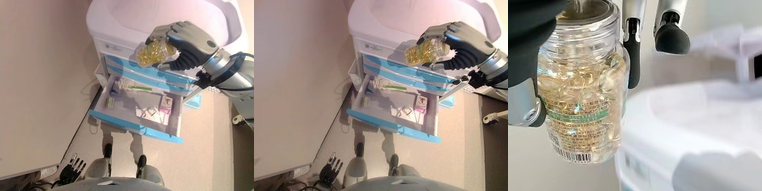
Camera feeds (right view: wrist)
distance from pixel [567, 103] to the bottle at pixel [582, 92] is roughly 9 mm
The image puts pixel [594, 54] at a depth of 80 mm.
From pixel [570, 147] to pixel [633, 27] it is 80 mm.
Measured from the camera, the bottle at pixel [582, 92] is 81 mm away.
Pixel [552, 46] and pixel [570, 147] differ in depth, and the closer of them is pixel [552, 46].
Pixel [554, 99] is at a depth of 81 mm.
The distance from the camera to pixel [633, 27] comes out to 112 mm.
Pixel [563, 81] is at a depth of 79 mm.
